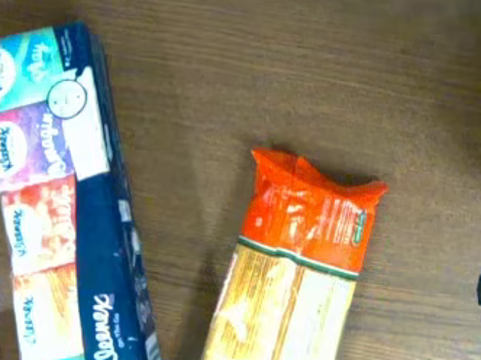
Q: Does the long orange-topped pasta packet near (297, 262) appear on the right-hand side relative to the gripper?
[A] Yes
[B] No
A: A
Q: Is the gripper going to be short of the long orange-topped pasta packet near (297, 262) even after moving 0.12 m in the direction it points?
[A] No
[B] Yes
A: B
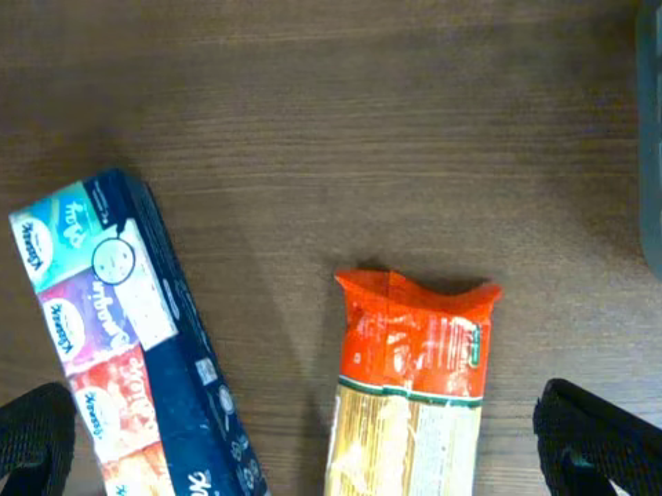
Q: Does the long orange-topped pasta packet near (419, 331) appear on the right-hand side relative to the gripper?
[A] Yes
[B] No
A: A
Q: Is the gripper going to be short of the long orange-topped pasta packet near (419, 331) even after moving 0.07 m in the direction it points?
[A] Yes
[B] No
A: A
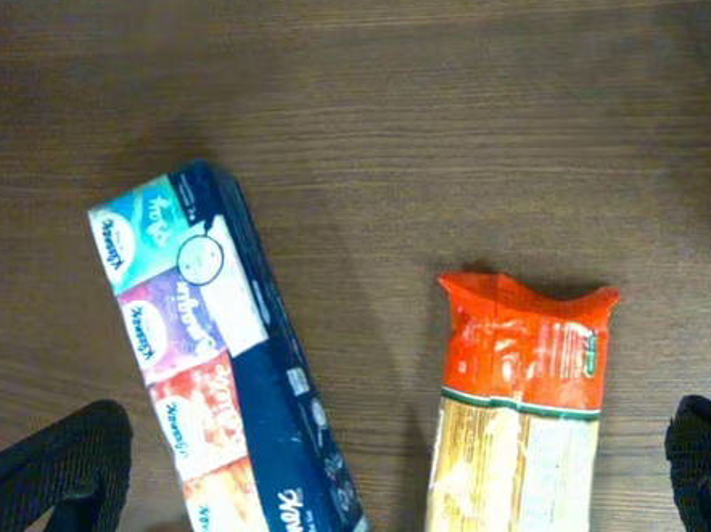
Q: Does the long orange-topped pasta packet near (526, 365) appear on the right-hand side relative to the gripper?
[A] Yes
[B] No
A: A
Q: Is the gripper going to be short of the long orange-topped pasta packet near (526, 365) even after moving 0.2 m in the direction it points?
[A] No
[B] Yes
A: A
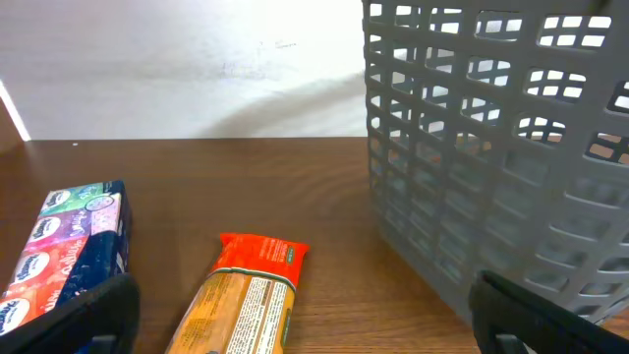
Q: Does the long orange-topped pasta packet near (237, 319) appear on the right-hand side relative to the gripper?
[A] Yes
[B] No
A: B
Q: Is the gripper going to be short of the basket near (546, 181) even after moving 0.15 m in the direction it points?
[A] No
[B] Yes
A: A
